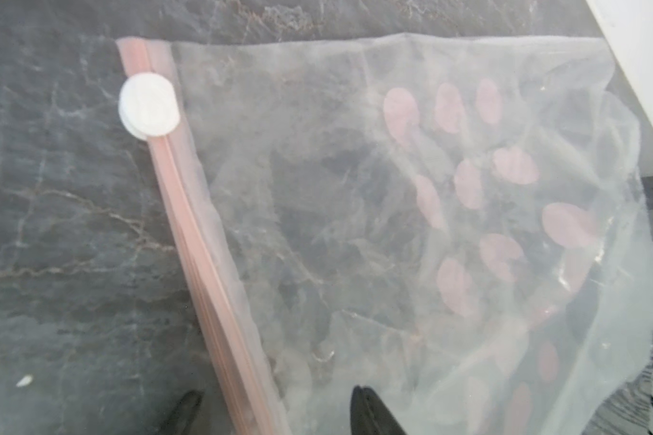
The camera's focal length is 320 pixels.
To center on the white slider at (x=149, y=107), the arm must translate left.
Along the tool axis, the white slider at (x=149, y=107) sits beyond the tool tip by 1.4 inches.
